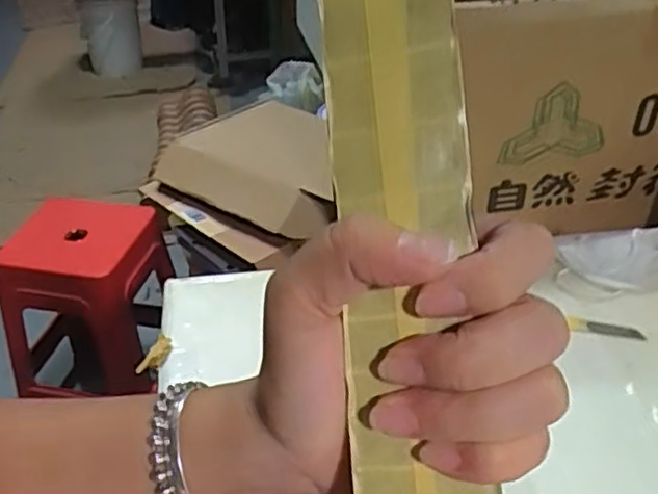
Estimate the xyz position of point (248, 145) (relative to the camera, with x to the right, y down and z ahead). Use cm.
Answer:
(-17.4, -20.9, 151.6)

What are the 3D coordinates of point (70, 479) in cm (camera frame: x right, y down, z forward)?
(-9.8, 8.8, 25.0)

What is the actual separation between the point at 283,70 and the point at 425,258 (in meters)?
2.377

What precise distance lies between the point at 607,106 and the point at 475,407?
2.219ft

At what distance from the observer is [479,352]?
0.195 metres

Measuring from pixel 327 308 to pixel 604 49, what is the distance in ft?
2.102

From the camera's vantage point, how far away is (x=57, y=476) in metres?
0.251

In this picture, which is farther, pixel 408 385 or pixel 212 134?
pixel 212 134

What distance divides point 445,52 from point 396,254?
58mm

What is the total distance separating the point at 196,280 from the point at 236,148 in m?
0.707

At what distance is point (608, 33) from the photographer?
746 mm

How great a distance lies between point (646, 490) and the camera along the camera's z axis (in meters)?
0.568

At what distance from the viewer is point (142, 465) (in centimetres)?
24.4

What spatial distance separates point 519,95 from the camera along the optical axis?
75.9 centimetres

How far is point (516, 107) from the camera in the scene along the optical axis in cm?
77.0

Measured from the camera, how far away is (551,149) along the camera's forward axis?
820 millimetres

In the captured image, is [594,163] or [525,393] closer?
[525,393]

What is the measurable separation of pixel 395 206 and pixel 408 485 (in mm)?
82

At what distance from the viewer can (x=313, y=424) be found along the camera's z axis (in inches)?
8.29

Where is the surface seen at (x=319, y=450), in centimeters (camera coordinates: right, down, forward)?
(-0.3, 6.4, 21.6)

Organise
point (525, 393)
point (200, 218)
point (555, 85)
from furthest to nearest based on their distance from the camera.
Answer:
point (200, 218) > point (555, 85) > point (525, 393)

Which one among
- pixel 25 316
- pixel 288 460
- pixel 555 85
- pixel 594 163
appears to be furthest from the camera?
pixel 25 316
